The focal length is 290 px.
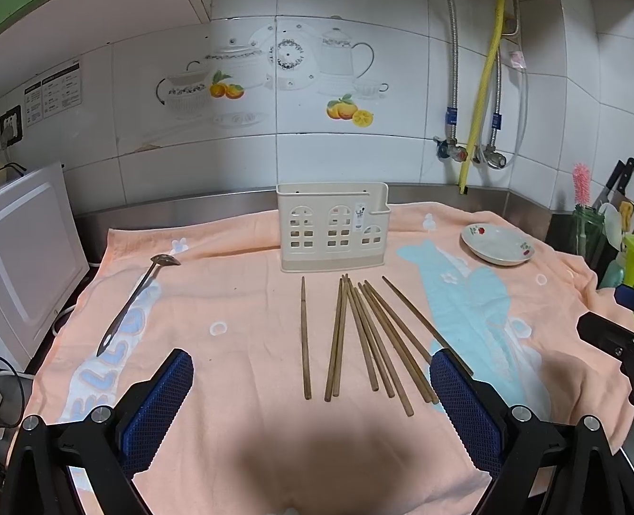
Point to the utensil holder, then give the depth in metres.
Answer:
(333, 228), 0.483 metres

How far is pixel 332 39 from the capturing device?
0.456 meters

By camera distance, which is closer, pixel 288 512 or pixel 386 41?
pixel 288 512

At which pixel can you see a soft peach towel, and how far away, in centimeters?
(234, 342), 35.8 centimeters

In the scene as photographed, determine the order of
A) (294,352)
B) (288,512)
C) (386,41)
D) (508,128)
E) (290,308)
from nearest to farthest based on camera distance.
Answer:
(288,512)
(294,352)
(290,308)
(386,41)
(508,128)

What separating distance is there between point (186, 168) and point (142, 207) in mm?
120

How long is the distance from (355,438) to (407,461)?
5.8 centimetres

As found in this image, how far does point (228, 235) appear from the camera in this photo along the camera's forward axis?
55.7 centimetres

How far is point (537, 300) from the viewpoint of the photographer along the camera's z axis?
1.401 ft

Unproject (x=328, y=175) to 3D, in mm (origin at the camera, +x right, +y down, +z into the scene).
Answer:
(24, -172, 599)

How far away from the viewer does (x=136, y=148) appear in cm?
47.3

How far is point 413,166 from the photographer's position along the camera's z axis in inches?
24.76

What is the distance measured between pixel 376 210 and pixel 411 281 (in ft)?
0.481

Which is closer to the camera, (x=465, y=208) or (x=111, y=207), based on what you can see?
(x=111, y=207)

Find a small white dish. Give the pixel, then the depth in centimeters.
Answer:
(497, 245), 60.7 centimeters

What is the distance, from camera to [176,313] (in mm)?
390

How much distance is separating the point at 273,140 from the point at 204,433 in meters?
0.506

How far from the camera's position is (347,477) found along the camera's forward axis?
0.680 ft

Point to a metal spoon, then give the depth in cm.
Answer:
(125,308), 38.1 cm

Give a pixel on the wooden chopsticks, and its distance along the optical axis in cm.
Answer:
(364, 336), 37.0 cm

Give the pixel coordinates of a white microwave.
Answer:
(11, 266)

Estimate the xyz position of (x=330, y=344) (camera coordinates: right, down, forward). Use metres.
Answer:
(0.018, 0.111, 0.364)

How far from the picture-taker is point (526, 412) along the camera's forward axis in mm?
60
